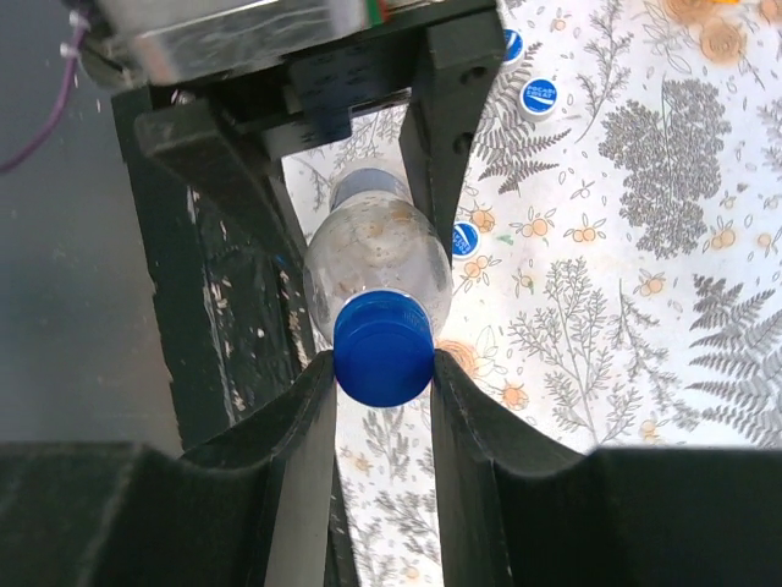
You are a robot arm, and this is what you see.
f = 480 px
Find the true width of the blue cap at column 384, row 345.
A. 1.8 cm
B. 2.8 cm
C. 4.3 cm
B.

Jaw opening for the blue-and-white bottle cap at column 539, row 92?
A. 5.5 cm
B. 2.7 cm
C. 11.4 cm
D. 23.7 cm
B.

Looking at this photo, what's the depth of the blue-and-white bottle cap at column 539, row 92?
A. 71.2 cm
B. 17.7 cm
C. 143.0 cm
D. 35.5 cm
D.

